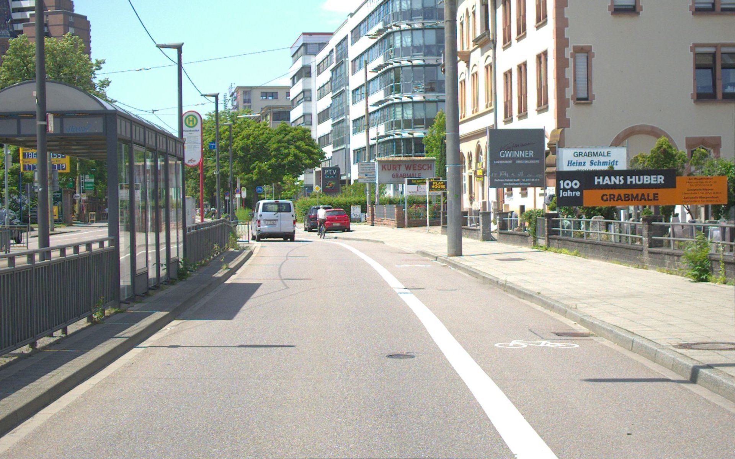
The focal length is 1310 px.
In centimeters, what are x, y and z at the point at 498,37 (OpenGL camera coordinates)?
(645, 900, -6342)

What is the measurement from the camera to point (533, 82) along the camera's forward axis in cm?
5617

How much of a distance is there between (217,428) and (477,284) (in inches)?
625

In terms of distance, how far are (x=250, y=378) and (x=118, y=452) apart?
11.2 ft

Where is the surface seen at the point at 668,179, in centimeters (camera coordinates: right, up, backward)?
(844, 123, -3639)

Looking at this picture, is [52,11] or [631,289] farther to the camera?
[631,289]

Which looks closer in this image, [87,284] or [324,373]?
[324,373]

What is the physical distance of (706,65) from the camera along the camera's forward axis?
49.7 m

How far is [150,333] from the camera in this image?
47.4 ft

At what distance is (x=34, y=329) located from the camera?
39.9 ft

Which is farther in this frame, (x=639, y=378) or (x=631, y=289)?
(x=631, y=289)

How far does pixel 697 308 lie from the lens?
16.9 meters

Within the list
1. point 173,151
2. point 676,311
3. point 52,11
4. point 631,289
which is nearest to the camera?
point 52,11

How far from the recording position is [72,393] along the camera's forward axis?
10263mm

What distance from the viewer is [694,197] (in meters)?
36.4

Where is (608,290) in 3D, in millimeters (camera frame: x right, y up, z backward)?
(3842, -1022, -20722)

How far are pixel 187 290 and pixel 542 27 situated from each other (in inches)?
1404

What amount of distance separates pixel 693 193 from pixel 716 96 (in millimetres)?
14551

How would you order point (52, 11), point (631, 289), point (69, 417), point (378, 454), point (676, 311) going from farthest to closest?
point (631, 289)
point (676, 311)
point (52, 11)
point (69, 417)
point (378, 454)

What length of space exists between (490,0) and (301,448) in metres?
59.4

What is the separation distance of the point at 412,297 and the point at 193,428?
40.4 ft

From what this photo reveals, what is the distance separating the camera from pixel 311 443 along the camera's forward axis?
8248 mm

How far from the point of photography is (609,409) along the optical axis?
9768 millimetres
